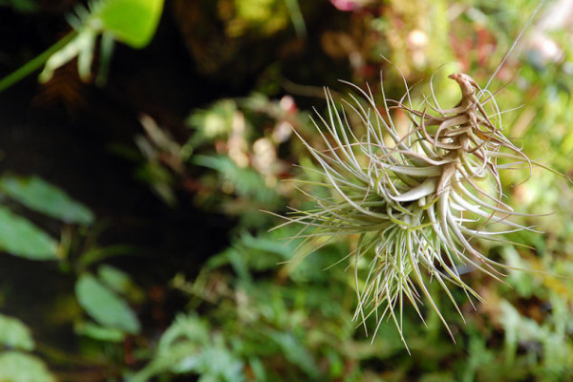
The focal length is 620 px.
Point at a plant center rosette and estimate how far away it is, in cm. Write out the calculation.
Location: (413, 194)
Endpoints: (374, 335), (451, 75)
Size in the image = √((451 - 374)² + (335 - 75)²) = 271 px
Physical size ≈ 15.0 cm
Depth = focal length · physical size / size in the image = 620 · 15.0 / 271 = 34.3 cm
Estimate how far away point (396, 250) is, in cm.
34.4
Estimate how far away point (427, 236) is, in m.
0.345
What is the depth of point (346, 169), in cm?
35.2
